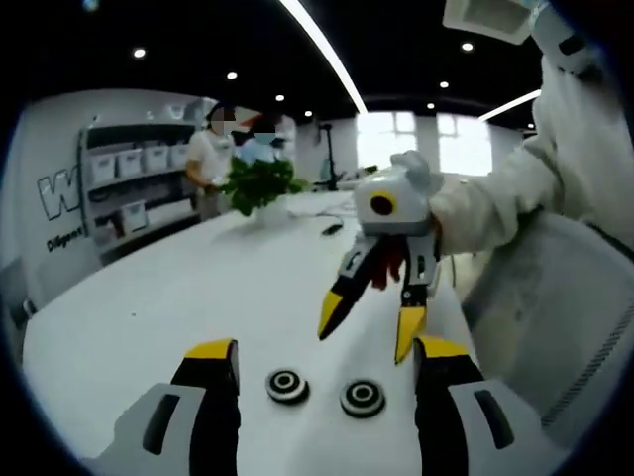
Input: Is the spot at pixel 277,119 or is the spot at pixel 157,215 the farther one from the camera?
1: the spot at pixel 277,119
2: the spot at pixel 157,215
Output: 1: the spot at pixel 277,119
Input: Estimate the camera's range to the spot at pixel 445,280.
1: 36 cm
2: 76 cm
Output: 1: 36 cm
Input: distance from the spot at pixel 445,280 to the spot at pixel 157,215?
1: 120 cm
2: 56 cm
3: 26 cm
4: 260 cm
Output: 4: 260 cm
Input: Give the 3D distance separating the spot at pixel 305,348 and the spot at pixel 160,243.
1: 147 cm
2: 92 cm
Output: 2: 92 cm
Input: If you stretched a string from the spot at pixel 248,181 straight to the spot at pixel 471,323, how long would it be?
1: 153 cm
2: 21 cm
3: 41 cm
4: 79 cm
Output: 4: 79 cm
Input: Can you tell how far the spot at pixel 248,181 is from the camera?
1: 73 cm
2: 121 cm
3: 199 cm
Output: 1: 73 cm
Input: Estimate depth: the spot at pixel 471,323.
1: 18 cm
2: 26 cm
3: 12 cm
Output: 2: 26 cm
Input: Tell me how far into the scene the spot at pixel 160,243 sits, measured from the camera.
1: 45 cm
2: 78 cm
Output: 2: 78 cm
